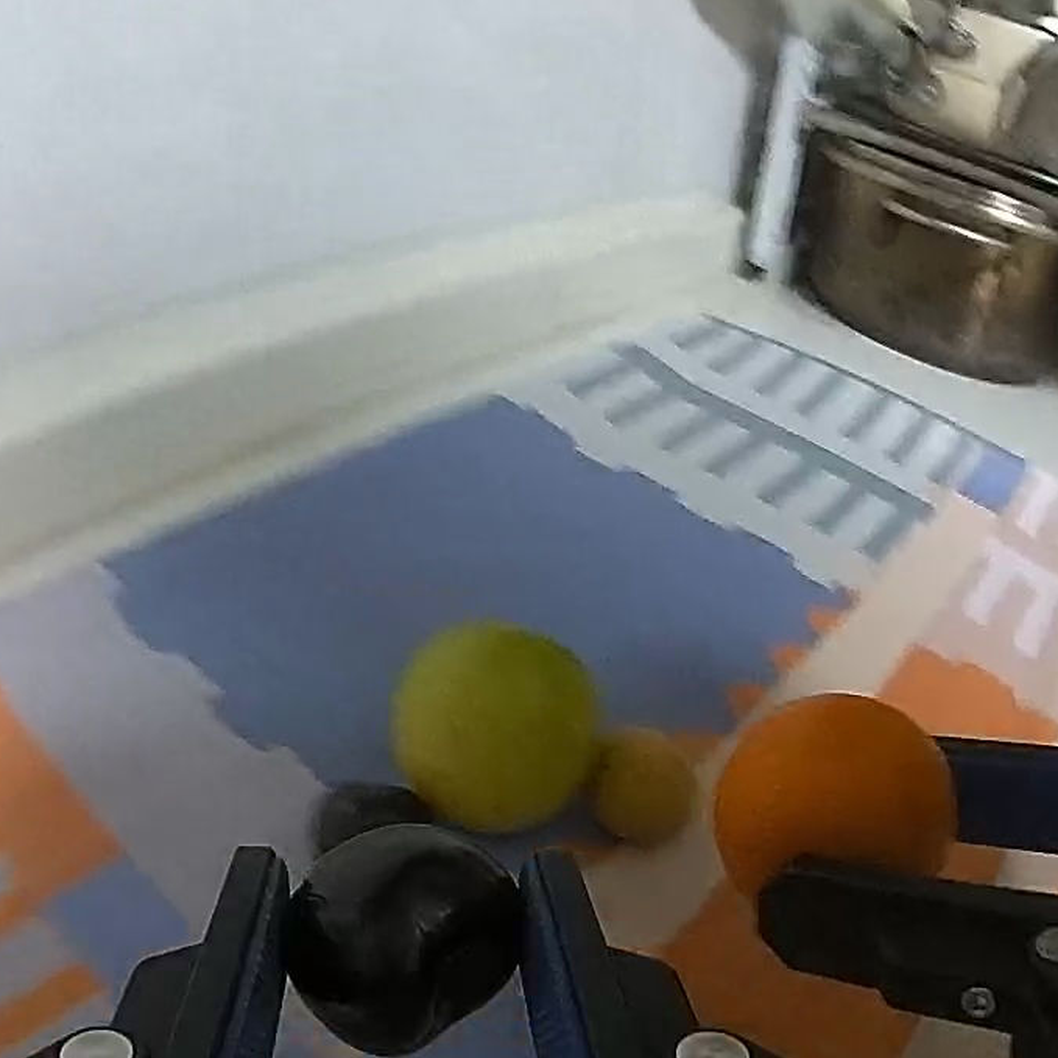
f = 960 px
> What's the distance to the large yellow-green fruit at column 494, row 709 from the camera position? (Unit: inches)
8.1 in.
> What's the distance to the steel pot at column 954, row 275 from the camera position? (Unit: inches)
17.7 in.
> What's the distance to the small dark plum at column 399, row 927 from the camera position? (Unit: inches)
4.3 in.
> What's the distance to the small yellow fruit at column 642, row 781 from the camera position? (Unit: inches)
8.5 in.
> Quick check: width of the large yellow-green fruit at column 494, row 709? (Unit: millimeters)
46 mm.
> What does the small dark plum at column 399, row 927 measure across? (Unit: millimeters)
29 mm.
